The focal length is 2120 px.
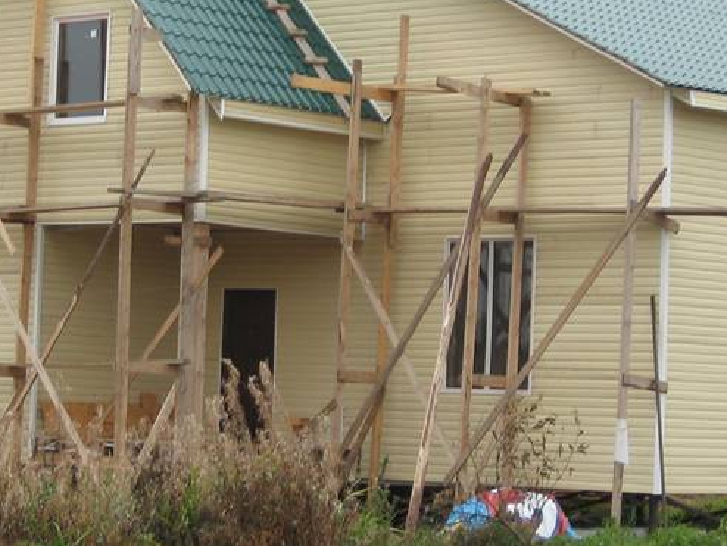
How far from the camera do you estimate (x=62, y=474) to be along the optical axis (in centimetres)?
1486

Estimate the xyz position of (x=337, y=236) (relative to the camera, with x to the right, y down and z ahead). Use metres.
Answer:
(-0.29, -0.41, 23.64)

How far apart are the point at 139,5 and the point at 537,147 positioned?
4.49 metres

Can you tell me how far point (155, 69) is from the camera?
884 inches

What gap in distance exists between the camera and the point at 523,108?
73.9 ft

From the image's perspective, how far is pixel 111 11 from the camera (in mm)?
23446

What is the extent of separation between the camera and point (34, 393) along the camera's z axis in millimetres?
23490

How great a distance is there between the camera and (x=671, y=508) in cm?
2250

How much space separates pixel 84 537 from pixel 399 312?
9.97m

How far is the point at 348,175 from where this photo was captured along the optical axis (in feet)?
73.7

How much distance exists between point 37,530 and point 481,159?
8.38 meters

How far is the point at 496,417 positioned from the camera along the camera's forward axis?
20961 millimetres

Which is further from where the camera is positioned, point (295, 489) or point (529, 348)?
point (529, 348)

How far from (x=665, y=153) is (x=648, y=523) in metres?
3.77

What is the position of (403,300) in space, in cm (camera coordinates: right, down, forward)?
(45, 31, 2351)

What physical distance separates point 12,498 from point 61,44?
34.9ft

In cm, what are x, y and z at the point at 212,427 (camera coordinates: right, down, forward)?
(-110, 113, 1545)

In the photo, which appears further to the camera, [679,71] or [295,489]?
[679,71]

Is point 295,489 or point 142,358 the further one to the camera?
point 142,358

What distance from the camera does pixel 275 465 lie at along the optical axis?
14.3 meters

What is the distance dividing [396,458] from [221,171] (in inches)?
151
